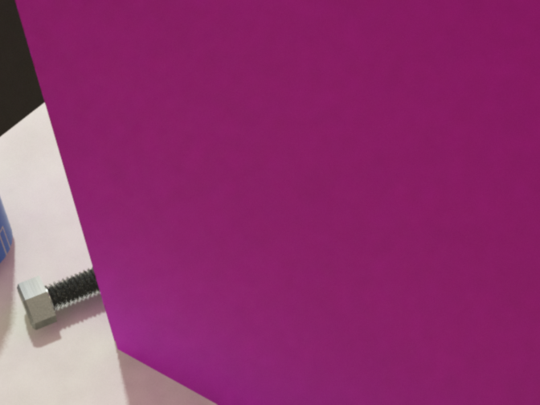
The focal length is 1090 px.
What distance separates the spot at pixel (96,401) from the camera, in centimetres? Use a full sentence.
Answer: From where the picture was taken, the spot at pixel (96,401) is about 57.3 centimetres away.
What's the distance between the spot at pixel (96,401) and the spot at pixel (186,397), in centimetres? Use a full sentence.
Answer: The distance separating the spot at pixel (96,401) and the spot at pixel (186,397) is roughly 4.8 centimetres.
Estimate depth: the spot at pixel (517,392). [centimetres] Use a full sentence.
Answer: The camera sees the spot at pixel (517,392) at a depth of 40.3 centimetres.
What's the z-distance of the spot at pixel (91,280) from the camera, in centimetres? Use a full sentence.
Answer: From the look of it, the spot at pixel (91,280) is 61.6 centimetres from the camera.
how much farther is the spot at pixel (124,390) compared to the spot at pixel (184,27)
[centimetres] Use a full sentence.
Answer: The front-to-back separation from the spot at pixel (184,27) back to the spot at pixel (124,390) is 18.3 centimetres.
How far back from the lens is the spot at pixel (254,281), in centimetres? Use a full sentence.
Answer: The distance from the camera to the spot at pixel (254,281) comes out to 46.9 centimetres.
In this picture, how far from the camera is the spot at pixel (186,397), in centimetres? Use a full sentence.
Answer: Measured from the camera, the spot at pixel (186,397) is 57.0 centimetres away.
